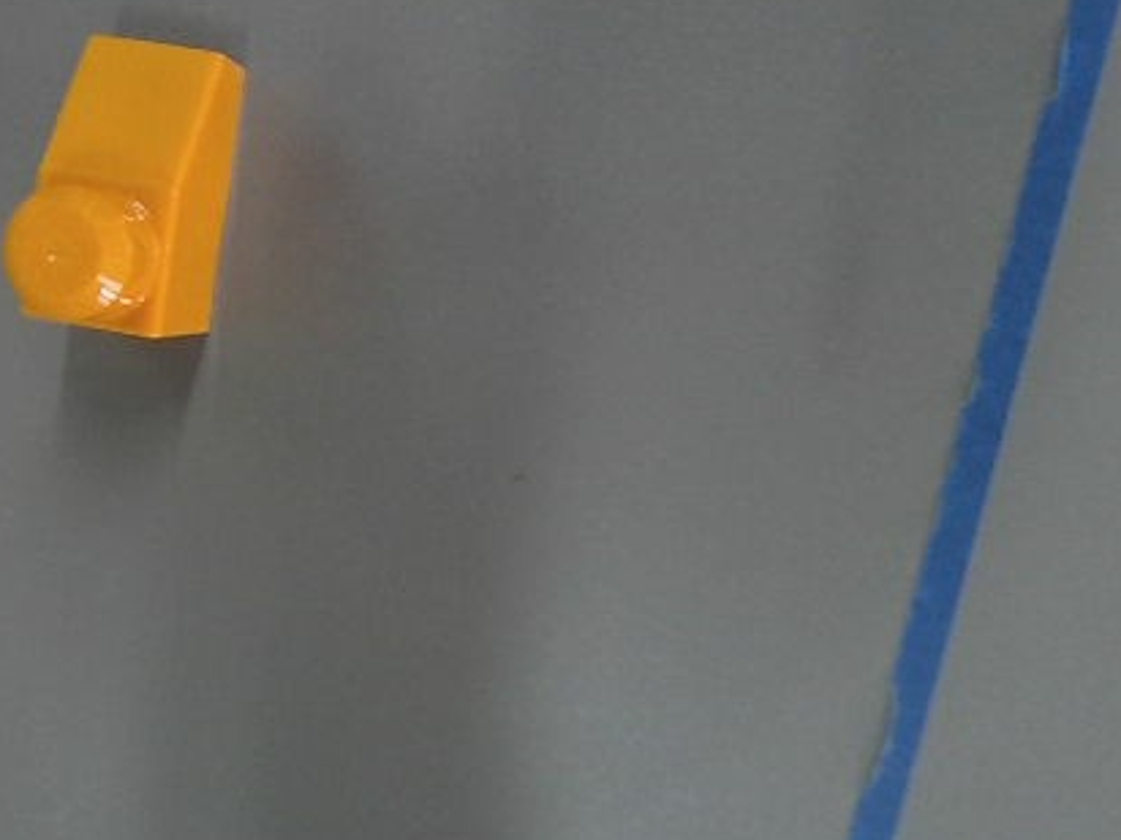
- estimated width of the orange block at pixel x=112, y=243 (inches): 1.7
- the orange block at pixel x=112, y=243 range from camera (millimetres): 250
